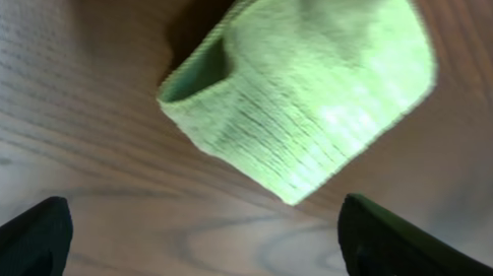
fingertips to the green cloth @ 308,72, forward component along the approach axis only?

85 mm

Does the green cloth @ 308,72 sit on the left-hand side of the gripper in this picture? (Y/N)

N

